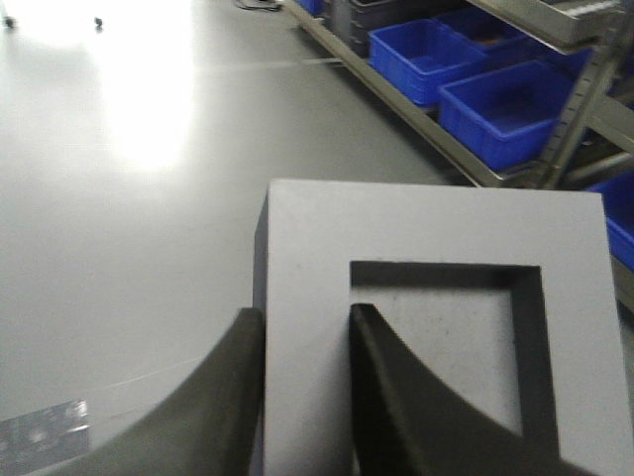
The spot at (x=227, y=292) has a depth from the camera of 4.7 feet.
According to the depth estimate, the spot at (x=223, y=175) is 6.0 feet from the camera.
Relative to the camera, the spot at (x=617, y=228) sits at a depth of 4.6 feet.
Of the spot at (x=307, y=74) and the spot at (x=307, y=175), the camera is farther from the spot at (x=307, y=74).
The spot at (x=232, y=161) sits 6.2 feet from the camera.
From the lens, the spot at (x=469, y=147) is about 5.7 feet away.
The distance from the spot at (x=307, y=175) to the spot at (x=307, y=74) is 2.8 feet.
